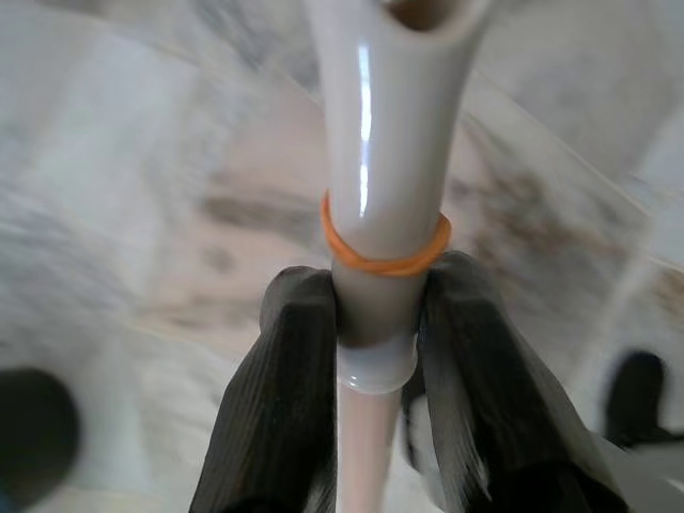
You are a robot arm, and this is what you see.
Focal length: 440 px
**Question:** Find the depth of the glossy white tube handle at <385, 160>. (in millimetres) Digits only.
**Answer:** 63

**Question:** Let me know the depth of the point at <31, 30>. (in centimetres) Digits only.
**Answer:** 87.5

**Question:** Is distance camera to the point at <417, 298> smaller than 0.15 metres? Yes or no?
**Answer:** Yes.

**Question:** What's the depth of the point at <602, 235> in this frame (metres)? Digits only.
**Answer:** 0.607

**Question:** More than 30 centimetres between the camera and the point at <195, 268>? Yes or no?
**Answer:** Yes.

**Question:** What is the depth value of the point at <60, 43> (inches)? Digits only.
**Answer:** 33.9

